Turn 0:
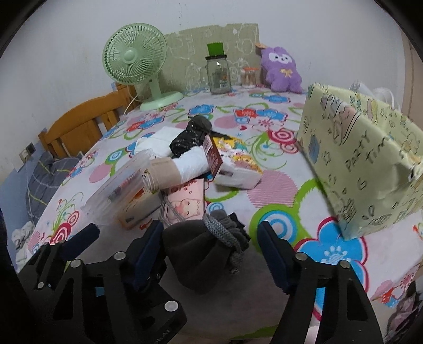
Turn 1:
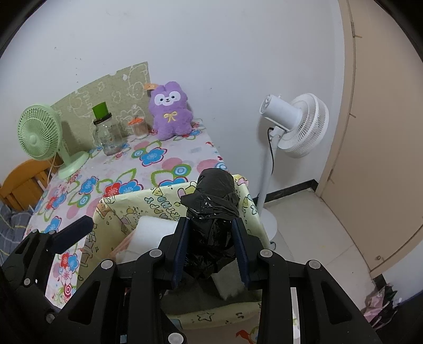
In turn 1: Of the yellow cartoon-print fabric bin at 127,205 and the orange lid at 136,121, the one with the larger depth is the orange lid.
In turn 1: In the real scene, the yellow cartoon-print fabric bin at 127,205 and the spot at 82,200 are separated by 11 in, point to point.
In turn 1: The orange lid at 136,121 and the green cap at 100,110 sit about 5 in from each other.
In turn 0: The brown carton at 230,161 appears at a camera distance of 6 in.
